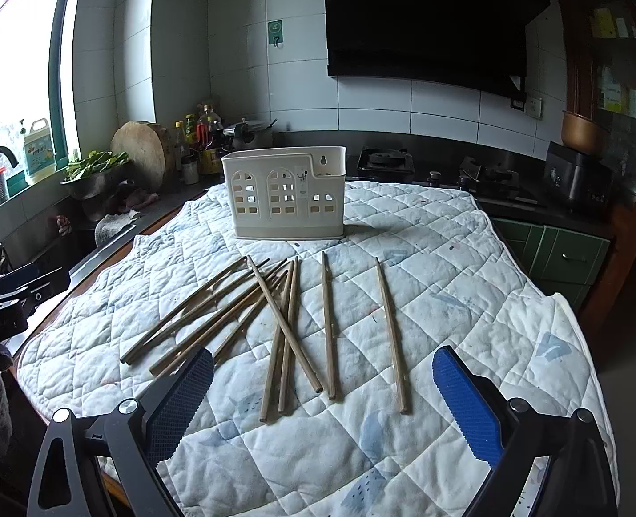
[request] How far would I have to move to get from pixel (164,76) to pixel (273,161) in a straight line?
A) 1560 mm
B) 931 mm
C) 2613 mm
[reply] B
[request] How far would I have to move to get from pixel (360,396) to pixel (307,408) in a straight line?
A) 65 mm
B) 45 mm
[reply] B
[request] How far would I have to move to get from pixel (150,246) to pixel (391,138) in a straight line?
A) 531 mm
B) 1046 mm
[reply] B
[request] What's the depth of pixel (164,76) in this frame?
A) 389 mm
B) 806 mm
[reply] B
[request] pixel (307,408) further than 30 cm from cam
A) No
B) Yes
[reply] A
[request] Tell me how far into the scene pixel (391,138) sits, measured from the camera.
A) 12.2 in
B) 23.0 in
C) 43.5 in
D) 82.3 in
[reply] C
